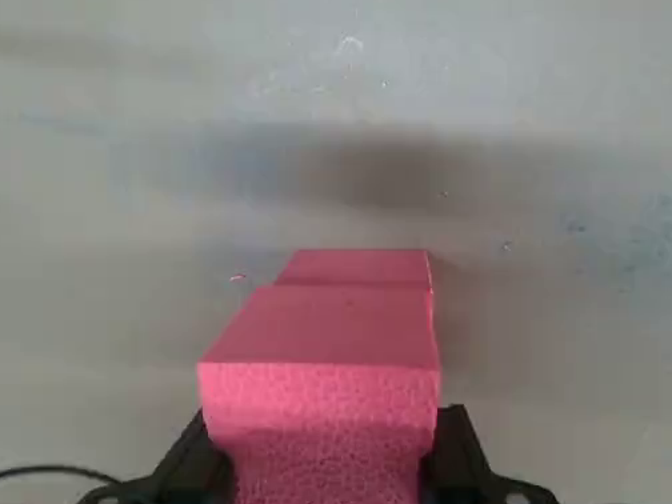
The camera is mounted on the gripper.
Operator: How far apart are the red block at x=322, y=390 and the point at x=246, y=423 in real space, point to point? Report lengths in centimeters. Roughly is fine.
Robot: 2 cm
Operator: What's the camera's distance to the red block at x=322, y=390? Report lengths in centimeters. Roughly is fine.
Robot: 12 cm
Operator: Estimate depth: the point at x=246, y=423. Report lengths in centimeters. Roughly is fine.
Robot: 12 cm
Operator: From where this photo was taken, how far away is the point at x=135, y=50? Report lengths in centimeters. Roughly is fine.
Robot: 23 cm
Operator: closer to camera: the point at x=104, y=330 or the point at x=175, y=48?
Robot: the point at x=175, y=48
